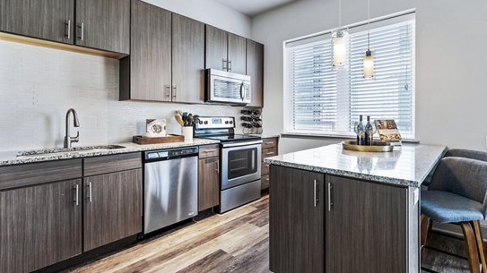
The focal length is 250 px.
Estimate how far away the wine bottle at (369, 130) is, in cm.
226.2
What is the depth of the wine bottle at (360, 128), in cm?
229.5
